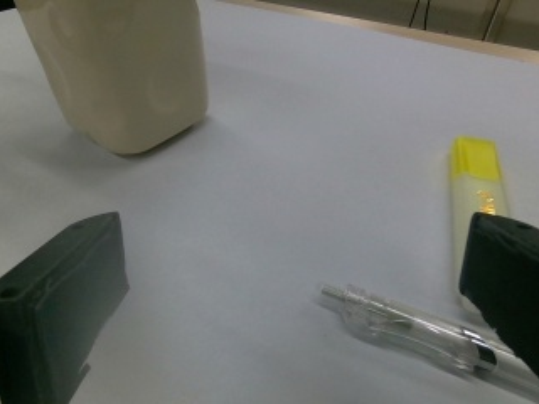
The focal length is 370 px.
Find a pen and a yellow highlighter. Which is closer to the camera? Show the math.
Pen: pixel (379, 318), depth ~ 14.2 cm
Yellow highlighter: pixel (475, 177), depth ~ 18.9 cm
Depths: 14.2 < 18.9
Answer: pen
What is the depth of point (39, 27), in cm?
18.9
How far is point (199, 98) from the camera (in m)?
0.24
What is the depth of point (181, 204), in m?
0.20
